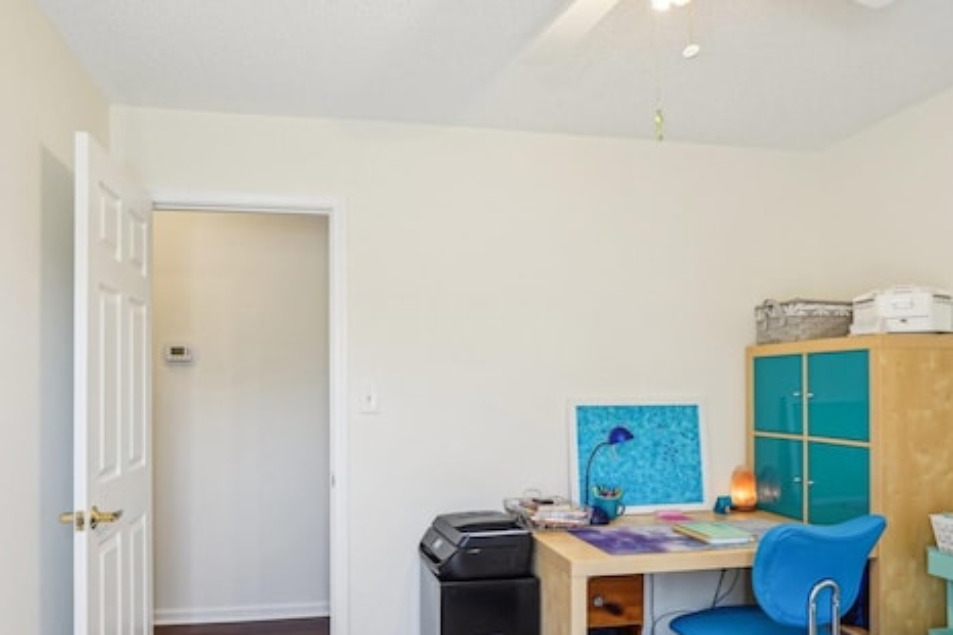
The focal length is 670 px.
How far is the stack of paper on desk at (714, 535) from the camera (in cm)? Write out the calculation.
Edge pixels: (675, 530), (752, 533)
Actual span ≈ 28.3 cm
Span in the image = √((752 - 675)² + (533 - 530)²) = 77 px
Depth = focal length × actual span / span in the image = 670 × 28.3 / 77 = 246.2 cm
